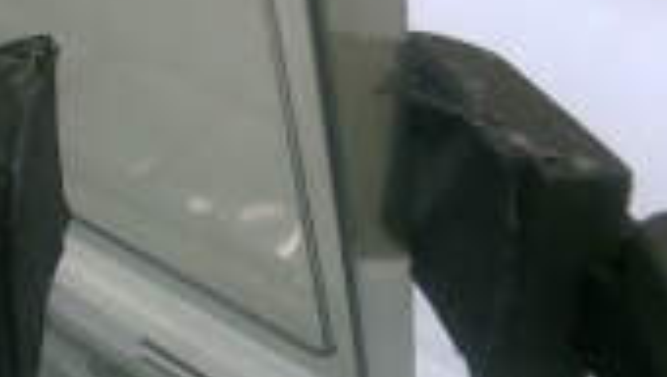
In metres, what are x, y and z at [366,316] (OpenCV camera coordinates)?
(0.003, 0.015, 0.106)

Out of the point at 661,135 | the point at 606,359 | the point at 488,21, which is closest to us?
the point at 606,359

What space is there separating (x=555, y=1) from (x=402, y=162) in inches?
5.85

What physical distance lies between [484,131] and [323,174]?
1.6cm

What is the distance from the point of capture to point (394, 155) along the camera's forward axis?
0.314ft

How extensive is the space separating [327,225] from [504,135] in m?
0.023

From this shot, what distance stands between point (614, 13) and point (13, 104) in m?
0.176

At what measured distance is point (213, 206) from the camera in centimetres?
12.5

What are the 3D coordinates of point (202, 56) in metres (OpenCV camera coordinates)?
(-0.015, -0.015, 0.099)

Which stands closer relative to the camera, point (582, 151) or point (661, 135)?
point (582, 151)

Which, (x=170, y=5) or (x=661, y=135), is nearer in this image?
(x=170, y=5)

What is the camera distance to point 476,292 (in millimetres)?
90

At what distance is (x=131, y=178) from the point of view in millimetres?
141

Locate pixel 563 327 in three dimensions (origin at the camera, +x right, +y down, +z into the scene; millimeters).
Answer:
(21, 13, 87)

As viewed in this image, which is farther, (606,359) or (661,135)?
(661,135)

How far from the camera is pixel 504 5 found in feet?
0.760

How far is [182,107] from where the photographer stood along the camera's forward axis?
11.0 centimetres

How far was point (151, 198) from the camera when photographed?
0.466ft

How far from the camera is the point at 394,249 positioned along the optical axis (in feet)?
0.339

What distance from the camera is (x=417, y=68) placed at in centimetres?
9.9

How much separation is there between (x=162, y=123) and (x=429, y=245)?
0.042 m

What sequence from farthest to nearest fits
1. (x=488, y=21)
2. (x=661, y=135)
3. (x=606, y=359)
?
(x=488, y=21), (x=661, y=135), (x=606, y=359)

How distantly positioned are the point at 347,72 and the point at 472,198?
18 mm
